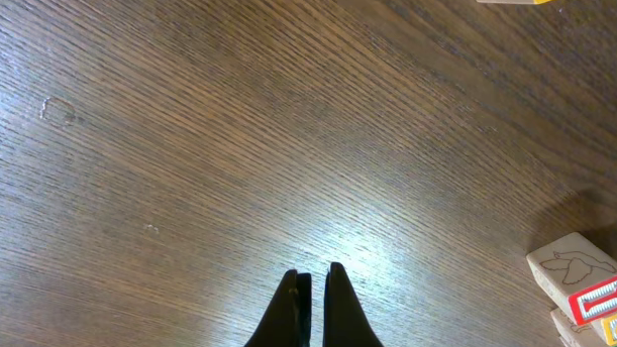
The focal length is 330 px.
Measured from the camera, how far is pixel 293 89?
0.429 ft

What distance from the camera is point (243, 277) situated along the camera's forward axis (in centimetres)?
17.6

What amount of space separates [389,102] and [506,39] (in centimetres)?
5.2

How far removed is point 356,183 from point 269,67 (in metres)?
0.066

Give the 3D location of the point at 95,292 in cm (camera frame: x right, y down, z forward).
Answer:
(-11.2, 6.3, 17.1)

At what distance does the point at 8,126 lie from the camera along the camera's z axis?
12.7 cm

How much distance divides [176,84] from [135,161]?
0.040m

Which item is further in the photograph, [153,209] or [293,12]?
[153,209]

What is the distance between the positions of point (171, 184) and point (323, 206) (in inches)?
2.78

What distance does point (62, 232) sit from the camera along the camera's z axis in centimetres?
15.2

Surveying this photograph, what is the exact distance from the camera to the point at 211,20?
0.382 feet

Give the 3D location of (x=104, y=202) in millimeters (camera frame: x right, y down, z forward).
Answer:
(-92, 13, 146)

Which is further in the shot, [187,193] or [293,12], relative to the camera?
[187,193]

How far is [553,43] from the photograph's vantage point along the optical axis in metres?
0.132

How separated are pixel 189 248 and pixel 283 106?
0.284 ft

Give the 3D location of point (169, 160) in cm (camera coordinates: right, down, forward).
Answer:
(-6.0, -0.5, 14.0)

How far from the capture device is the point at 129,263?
16.4 centimetres

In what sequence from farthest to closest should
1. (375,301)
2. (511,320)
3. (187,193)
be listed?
1. (511,320)
2. (375,301)
3. (187,193)

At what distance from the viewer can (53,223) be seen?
0.149 meters

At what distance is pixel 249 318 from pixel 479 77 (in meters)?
0.172

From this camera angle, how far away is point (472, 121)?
14.5 cm

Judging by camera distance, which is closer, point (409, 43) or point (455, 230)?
point (409, 43)

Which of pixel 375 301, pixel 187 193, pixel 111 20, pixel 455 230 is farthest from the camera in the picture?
pixel 375 301
